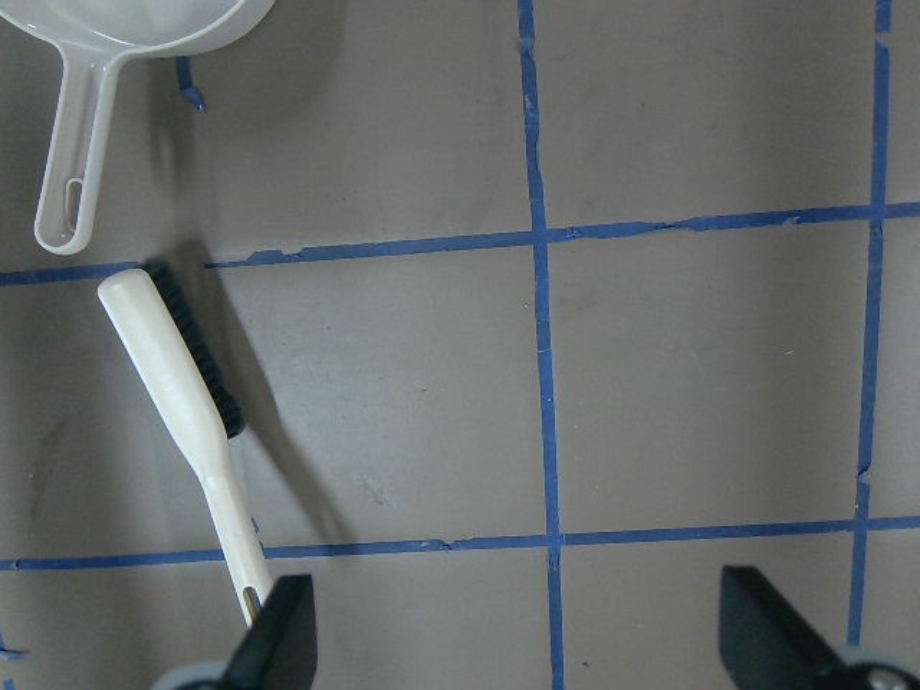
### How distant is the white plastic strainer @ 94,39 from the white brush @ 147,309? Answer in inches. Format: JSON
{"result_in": 7}

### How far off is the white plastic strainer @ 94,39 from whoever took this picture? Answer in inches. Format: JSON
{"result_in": 17}

